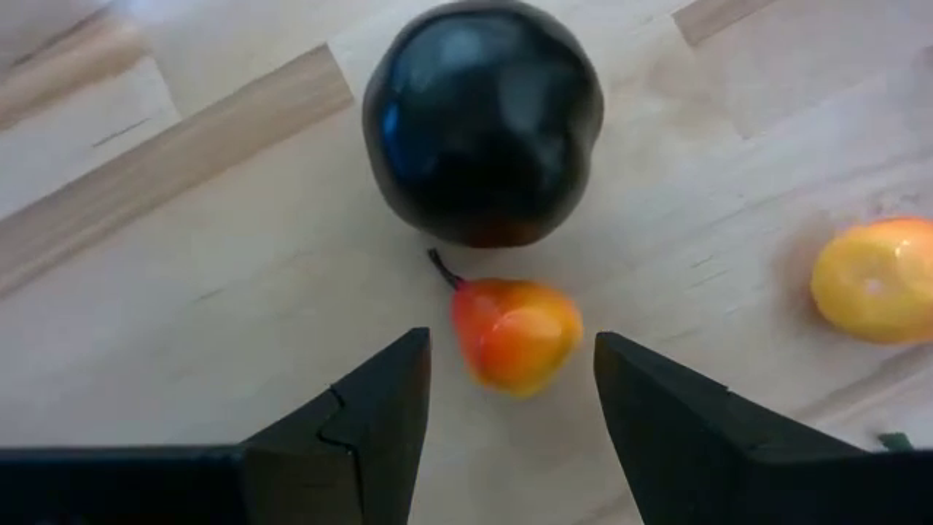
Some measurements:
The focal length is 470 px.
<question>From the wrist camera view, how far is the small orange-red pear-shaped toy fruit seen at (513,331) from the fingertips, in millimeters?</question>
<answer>5 millimeters.</answer>
